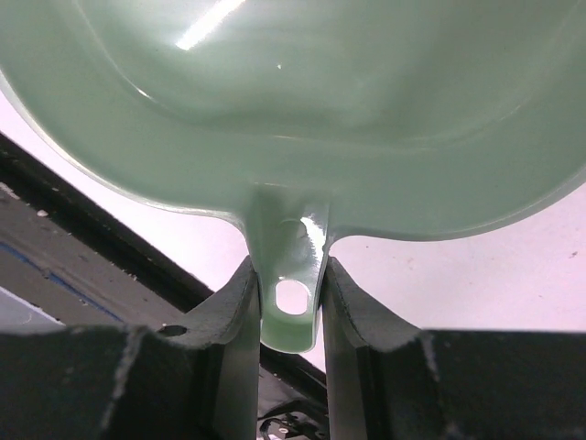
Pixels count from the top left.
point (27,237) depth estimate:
26.8 centimetres.
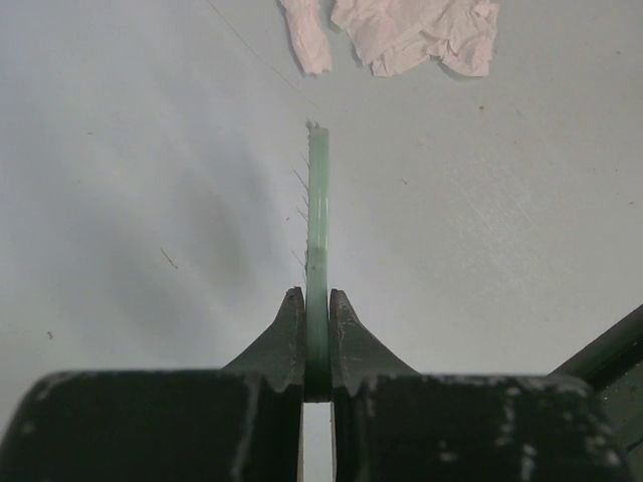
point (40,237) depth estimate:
38.0 centimetres.
